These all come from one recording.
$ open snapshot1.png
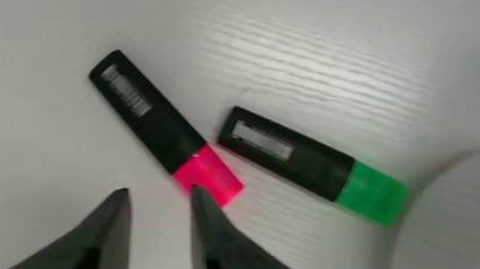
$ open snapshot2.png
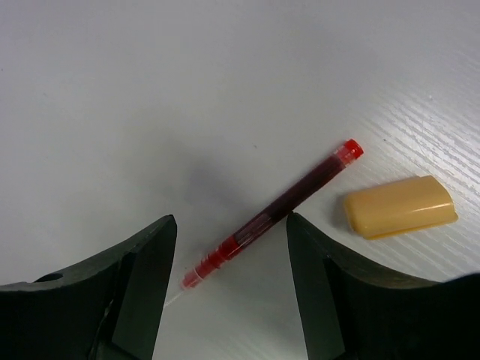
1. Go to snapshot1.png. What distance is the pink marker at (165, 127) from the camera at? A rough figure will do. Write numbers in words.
Two hundred fifty-two millimetres
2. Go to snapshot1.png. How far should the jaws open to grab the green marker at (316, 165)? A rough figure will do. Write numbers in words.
Twenty-five millimetres
